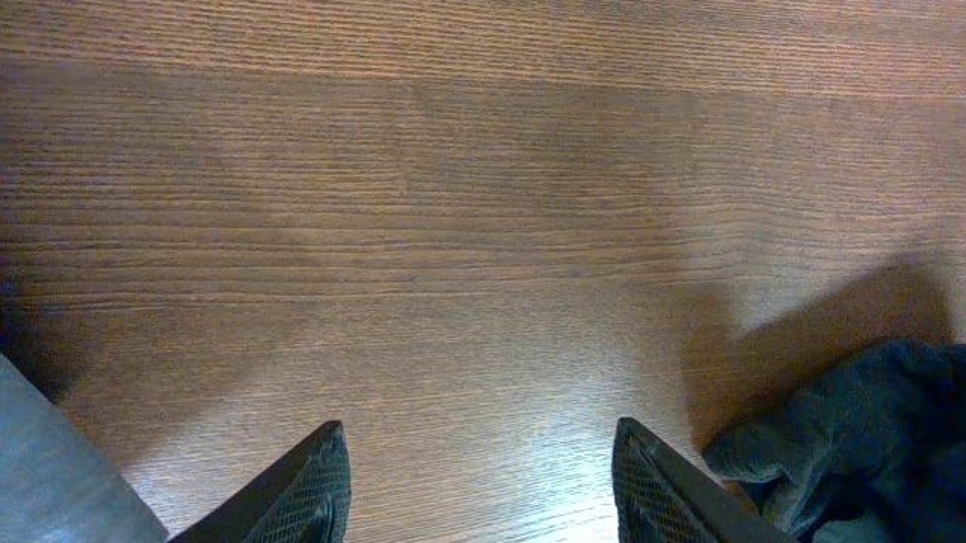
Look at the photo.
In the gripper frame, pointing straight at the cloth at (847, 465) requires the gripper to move down.
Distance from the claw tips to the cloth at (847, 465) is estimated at 30.6 centimeters.
